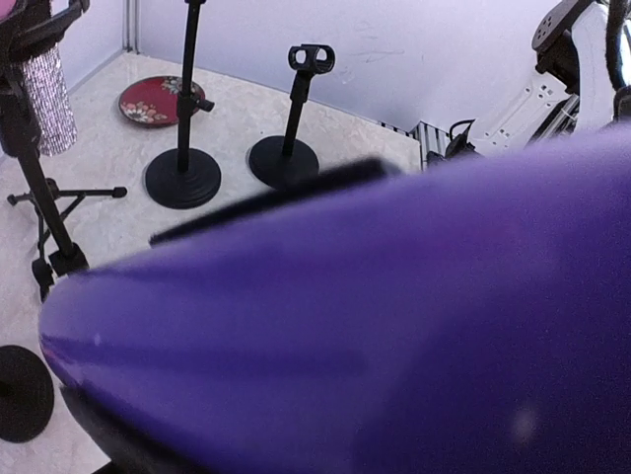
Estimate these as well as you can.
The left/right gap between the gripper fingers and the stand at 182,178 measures 186 mm to the left.
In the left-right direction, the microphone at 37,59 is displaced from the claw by 178 mm to the left.
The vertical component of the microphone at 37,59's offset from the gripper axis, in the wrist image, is 122 mm up.
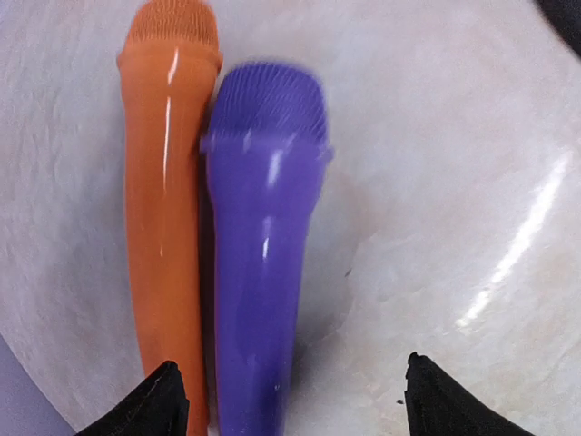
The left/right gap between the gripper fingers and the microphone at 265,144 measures 9 mm to the left.
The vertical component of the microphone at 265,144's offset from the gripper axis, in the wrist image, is 64 mm up.
